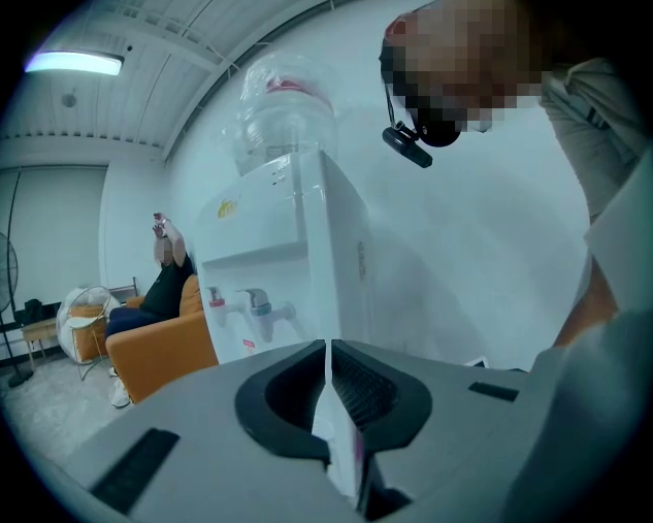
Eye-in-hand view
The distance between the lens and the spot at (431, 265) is 40.9 centimeters.
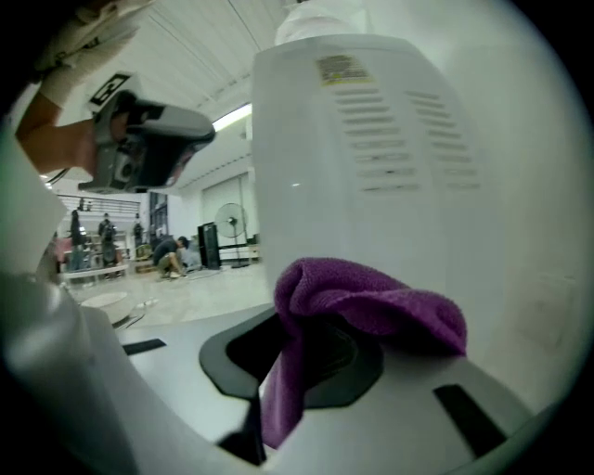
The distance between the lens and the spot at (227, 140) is 264.6 centimeters.
